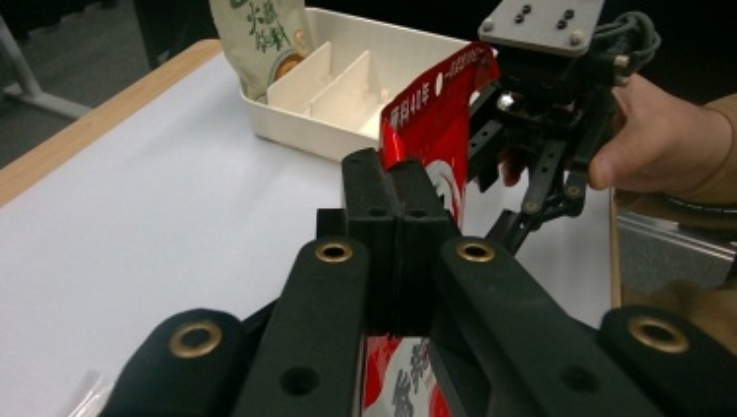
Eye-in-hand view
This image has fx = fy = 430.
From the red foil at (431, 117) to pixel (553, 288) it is 25.3 centimetres.
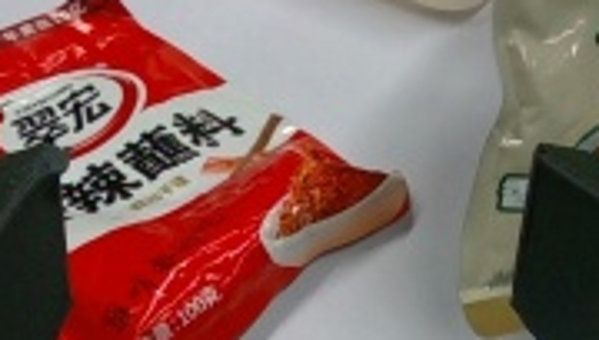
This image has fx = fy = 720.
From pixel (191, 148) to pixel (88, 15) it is 11.9 centimetres.
